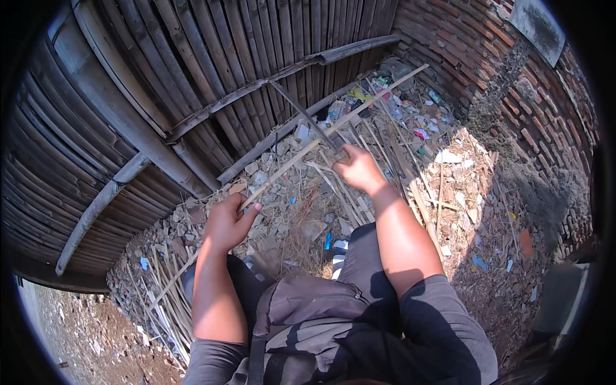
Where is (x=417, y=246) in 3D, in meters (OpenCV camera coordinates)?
(0.206, 0.104, 0.309)

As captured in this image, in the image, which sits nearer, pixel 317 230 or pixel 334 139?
pixel 317 230

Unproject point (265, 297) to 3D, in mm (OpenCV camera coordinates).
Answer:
(-76, 207, 333)

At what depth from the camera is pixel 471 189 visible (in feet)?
2.67

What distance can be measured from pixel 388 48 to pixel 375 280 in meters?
1.37

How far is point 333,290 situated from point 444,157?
0.96 m

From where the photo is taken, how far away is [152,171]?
59.4 centimetres

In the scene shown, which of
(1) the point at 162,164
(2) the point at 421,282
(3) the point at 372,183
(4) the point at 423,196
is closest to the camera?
(2) the point at 421,282

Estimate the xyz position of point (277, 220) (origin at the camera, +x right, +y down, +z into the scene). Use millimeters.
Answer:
(-112, 125, 795)

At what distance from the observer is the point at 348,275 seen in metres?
0.42

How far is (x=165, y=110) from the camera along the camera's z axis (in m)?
0.46

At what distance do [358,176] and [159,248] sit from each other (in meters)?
0.88

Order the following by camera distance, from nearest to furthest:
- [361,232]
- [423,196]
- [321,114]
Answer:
[361,232]
[423,196]
[321,114]

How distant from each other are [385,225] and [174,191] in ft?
2.56

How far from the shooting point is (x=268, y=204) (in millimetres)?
818

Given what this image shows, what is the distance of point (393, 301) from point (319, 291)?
16.8 centimetres

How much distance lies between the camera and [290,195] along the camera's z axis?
84.4 cm

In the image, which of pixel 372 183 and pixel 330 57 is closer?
pixel 372 183

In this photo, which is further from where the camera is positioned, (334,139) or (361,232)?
(334,139)

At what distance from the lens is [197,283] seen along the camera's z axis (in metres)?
0.30

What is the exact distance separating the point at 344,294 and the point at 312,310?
0.241 ft

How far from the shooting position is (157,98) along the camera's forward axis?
0.41 metres

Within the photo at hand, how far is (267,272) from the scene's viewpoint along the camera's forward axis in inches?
27.88
